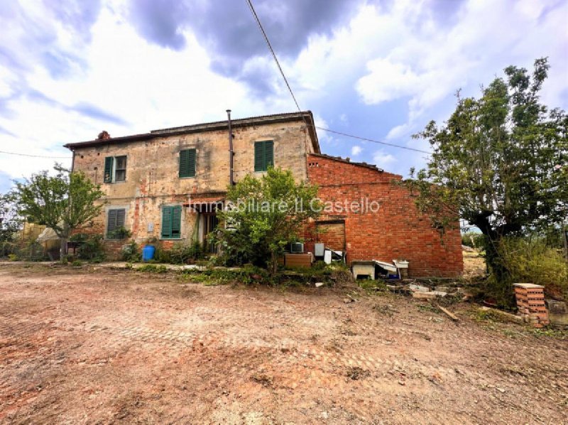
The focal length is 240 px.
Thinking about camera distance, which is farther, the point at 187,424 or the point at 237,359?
the point at 237,359

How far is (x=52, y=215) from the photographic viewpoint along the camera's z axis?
9.42 m

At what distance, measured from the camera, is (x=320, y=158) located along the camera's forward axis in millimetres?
9500

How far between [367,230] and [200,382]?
7.38 m

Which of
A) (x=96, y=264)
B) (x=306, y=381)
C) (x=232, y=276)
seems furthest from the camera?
(x=96, y=264)

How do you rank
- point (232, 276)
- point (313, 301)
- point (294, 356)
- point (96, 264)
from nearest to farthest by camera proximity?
point (294, 356), point (313, 301), point (232, 276), point (96, 264)

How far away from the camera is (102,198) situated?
11.6 meters

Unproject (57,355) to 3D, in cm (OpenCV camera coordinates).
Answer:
(-260, 165, 279)

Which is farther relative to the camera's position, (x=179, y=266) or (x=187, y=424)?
(x=179, y=266)

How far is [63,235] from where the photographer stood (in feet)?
32.7

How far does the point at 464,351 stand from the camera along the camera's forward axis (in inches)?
126

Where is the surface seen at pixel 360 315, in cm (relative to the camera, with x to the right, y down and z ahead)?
(145, 196, 460)

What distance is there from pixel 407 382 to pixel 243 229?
5.00m

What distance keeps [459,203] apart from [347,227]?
368 centimetres

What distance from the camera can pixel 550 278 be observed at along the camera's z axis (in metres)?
4.52

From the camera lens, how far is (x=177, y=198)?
10.8 meters

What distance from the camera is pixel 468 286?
6383 mm

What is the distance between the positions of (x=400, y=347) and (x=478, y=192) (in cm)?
427

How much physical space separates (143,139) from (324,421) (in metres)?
12.9

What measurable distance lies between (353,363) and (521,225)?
5403mm

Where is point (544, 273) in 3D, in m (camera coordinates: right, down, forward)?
(4.92, 1.14, 4.58)

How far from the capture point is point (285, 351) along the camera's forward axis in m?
3.03

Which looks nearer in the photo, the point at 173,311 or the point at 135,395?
the point at 135,395
